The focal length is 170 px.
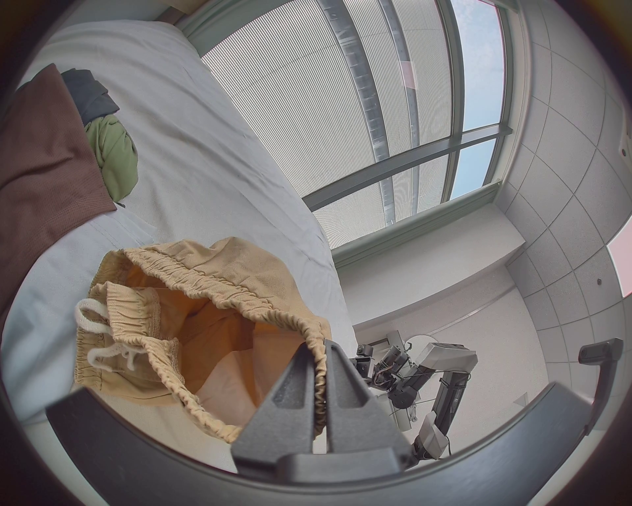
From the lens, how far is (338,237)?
1.979m

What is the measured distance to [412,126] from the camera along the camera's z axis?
112.5 centimetres

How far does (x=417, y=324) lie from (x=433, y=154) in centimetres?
220.9

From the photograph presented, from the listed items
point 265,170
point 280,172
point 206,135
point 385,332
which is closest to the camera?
point 206,135

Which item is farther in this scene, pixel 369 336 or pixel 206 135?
pixel 369 336

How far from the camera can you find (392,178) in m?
1.449

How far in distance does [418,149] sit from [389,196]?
0.550 metres

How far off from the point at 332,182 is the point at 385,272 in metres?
1.306

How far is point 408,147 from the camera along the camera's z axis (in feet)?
4.279

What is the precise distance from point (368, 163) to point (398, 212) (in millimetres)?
753

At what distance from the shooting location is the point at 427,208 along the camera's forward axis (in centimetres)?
190.3

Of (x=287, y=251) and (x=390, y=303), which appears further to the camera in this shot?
(x=390, y=303)

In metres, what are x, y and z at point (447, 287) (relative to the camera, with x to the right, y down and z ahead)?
(1.571, 0.402, 1.702)

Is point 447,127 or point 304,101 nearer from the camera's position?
point 304,101

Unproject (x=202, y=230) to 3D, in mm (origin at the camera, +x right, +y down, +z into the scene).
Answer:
(-219, -44, 291)

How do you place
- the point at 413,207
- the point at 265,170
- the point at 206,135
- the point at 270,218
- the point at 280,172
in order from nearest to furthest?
the point at 206,135, the point at 270,218, the point at 265,170, the point at 280,172, the point at 413,207

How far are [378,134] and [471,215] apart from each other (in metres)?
1.909

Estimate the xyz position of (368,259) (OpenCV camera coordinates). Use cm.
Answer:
(69.2, 8.4, 221.2)

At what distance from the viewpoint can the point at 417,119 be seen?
42.27 inches

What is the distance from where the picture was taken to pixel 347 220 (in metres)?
1.777

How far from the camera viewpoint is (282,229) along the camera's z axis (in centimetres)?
68.8

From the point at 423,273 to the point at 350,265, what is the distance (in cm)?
93.8

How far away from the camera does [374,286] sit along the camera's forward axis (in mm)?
2067
